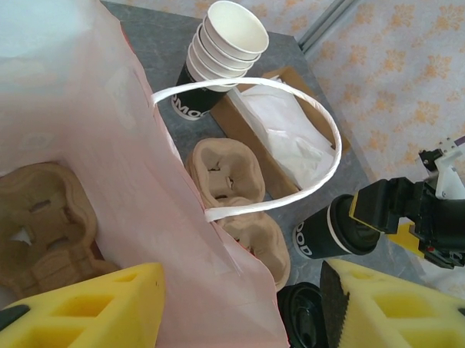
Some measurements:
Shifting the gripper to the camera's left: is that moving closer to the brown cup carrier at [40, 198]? yes
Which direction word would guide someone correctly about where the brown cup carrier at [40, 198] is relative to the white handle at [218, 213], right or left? left
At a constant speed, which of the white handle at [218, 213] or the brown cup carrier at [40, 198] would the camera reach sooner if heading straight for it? the white handle
